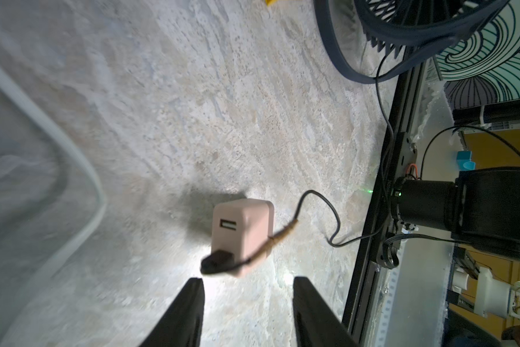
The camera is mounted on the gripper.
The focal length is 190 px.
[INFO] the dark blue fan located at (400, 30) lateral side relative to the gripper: Right
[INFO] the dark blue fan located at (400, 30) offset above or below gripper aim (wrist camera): Up by 12 centimeters
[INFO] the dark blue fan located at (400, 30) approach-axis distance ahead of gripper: 15 centimeters
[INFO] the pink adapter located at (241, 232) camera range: 12 centimeters
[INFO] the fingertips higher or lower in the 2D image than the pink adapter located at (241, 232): Lower
